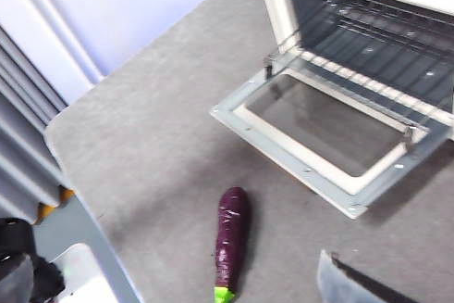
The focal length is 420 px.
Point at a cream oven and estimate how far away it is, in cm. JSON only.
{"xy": [367, 103], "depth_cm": 55.5}
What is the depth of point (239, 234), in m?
0.532
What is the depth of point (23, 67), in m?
1.445
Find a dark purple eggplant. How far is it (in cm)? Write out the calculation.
Position in the image: (230, 238)
Edges: (214, 248), (246, 251)
Size in the image = √((246 - 214)² + (251 - 248)²) = 32 px
Actual size ≈ 4.2 cm
Depth = focal length · actual size / size in the image = 420 · 4.2 / 32 = 55.1 cm
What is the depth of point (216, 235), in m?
0.541
